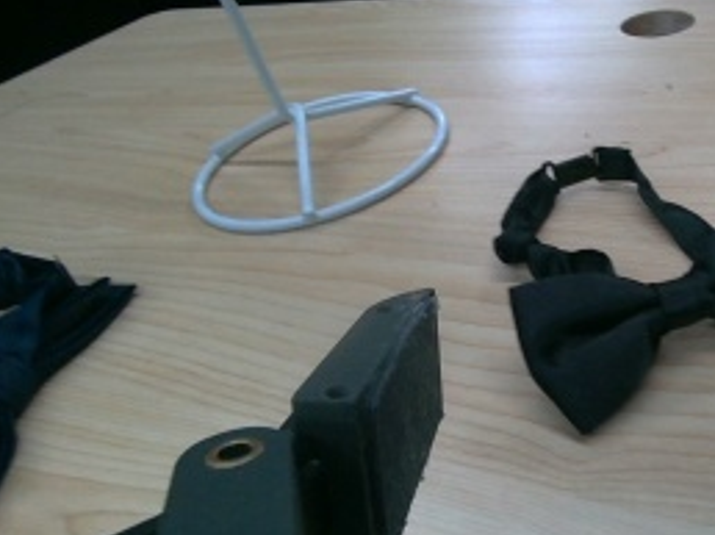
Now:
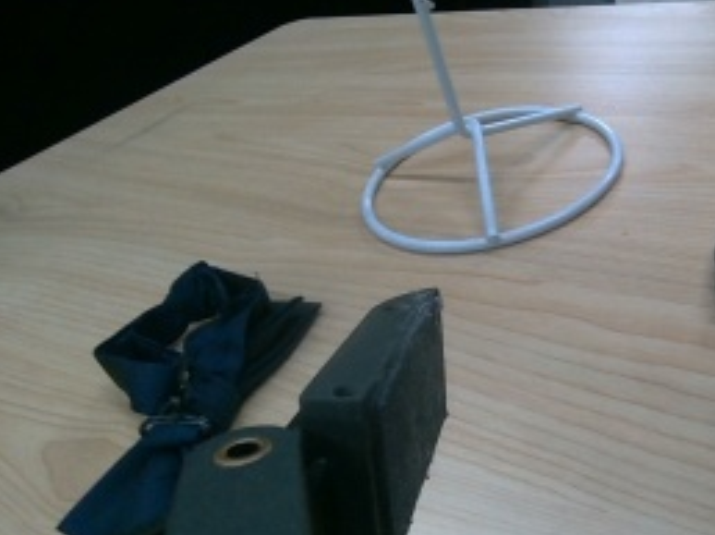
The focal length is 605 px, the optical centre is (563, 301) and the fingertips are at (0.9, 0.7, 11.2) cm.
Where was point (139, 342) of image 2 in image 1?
out of view
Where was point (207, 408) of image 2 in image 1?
out of view
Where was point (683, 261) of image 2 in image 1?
[481, 228]
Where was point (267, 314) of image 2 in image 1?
[68, 296]
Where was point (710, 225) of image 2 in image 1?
[511, 194]
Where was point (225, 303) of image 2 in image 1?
[22, 286]
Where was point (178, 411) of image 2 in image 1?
out of view
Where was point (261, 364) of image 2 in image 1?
[63, 344]
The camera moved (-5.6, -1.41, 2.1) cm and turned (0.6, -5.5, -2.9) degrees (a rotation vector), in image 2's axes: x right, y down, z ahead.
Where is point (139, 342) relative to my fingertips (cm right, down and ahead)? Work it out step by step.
Match in image 1: out of view, so can't triangulate
Depth by eye ≈ 23.1 cm
Right of the camera ≈ -16.4 cm
Down from the camera ≈ 1.6 cm
From the fingertips = (right, down, depth) - fingertips = (-16.4, 1.6, 23.1) - (0.9, 0.7, 11.2) = (-17.3, 0.9, 11.9) cm
Is that point where the fingertips would close? no
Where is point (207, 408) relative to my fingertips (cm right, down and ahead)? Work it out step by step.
Match in image 1: out of view, so can't triangulate
Depth by eye ≈ 20.0 cm
Right of the camera = (x - centre x) * depth / focal length = (207 - 563) * 20.0 / 605 = -11.8 cm
Down from the camera = (y - centre y) * depth / focal length = (408 - 301) * 20.0 / 605 = 3.5 cm
From the fingertips = (right, down, depth) - fingertips = (-11.8, 3.5, 20.0) - (0.9, 0.7, 11.2) = (-12.7, 2.8, 8.8) cm
Is that point where the fingertips would close? no
